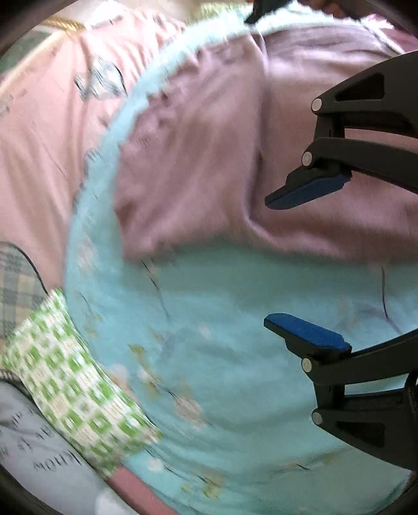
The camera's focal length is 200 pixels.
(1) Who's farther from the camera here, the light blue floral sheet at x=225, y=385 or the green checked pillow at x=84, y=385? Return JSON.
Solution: {"value": "green checked pillow"}
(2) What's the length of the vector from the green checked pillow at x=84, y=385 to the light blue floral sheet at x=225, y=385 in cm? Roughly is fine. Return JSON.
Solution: {"value_cm": 27}
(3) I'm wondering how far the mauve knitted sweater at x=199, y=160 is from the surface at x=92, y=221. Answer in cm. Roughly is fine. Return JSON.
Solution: {"value_cm": 23}
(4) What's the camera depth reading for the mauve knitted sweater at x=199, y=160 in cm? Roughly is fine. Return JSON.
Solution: {"value_cm": 22}
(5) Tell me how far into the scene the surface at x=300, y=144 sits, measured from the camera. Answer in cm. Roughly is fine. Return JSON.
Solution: {"value_cm": 16}
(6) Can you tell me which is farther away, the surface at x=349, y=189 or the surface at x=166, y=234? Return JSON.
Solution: {"value": "surface at x=166, y=234"}
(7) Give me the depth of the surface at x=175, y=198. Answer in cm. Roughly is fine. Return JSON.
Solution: {"value_cm": 23}
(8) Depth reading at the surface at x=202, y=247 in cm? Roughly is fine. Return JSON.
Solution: {"value_cm": 20}
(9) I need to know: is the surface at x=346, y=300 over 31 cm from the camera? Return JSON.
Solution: {"value": false}
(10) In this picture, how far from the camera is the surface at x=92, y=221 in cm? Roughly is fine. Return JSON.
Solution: {"value_cm": 31}
